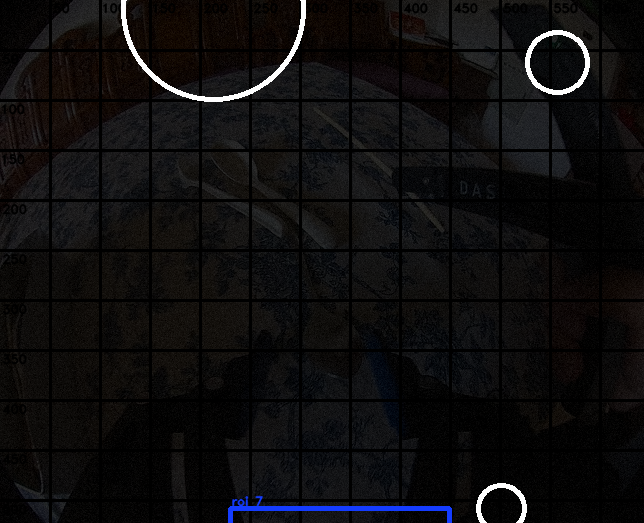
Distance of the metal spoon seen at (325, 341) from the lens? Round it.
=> Around 5 inches
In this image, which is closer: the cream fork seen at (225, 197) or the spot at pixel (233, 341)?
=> The spot at pixel (233, 341)
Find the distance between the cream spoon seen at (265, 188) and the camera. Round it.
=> Around 7 inches
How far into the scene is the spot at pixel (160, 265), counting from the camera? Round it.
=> Around 6 inches
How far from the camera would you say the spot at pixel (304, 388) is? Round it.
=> Around 5 inches
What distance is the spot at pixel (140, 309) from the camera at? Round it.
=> Around 5 inches
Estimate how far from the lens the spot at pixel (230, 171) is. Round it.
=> Around 8 inches
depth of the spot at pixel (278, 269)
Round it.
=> Around 6 inches
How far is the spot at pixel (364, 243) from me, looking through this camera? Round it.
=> Around 7 inches
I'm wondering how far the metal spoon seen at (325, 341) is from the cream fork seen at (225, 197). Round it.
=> Around 5 inches
